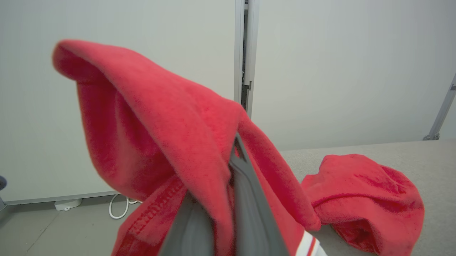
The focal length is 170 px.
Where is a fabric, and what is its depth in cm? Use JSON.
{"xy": [364, 196], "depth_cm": 20.5}
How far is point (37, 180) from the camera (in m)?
0.631
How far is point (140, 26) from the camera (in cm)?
51.7
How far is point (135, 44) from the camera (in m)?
0.532
